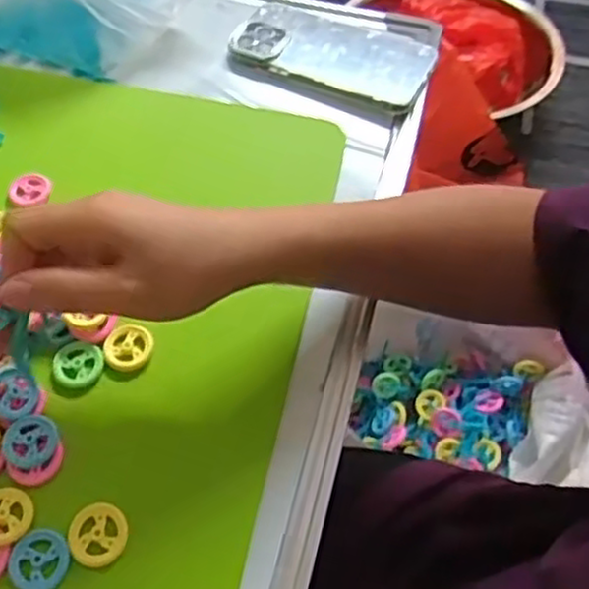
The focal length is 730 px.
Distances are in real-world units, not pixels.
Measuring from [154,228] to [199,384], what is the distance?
0.391 ft

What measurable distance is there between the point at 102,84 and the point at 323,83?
178 mm

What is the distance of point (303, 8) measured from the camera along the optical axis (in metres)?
0.612

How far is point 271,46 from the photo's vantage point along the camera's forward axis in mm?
583

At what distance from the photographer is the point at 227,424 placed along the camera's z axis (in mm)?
421

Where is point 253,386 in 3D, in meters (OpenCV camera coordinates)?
(-0.025, 0.052, 0.431)

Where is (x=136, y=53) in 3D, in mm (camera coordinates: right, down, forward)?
(-129, -196, 565)

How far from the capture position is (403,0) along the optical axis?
1.235 metres

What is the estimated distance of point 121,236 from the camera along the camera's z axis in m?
0.332

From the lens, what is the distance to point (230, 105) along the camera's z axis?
1.832ft

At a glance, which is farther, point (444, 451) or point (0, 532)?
point (444, 451)

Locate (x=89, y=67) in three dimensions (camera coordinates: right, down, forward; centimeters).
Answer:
(-16.6, -18.4, 55.9)

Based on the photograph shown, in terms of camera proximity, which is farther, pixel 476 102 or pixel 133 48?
pixel 476 102

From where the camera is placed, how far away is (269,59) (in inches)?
22.79

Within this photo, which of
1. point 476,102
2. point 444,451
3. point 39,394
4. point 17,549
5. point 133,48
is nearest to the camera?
point 17,549

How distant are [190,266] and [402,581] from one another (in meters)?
0.249

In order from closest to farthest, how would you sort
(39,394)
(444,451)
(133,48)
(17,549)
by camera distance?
(17,549) → (39,394) → (133,48) → (444,451)

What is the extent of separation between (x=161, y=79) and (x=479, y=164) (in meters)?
0.587

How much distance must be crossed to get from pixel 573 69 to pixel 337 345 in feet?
3.394

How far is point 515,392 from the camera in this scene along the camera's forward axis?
782 mm

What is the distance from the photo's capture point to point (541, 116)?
1218 mm

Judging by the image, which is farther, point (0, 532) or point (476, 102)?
point (476, 102)

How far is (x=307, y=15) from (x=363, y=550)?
1.368 ft
